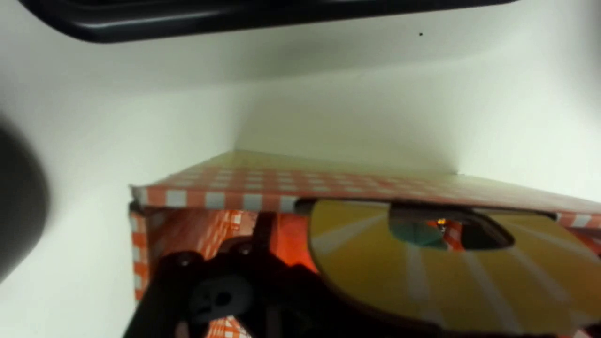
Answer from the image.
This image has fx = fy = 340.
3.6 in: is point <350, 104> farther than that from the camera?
Yes.

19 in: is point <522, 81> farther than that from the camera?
No.

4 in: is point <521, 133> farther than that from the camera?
Yes.

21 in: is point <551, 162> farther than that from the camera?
No.

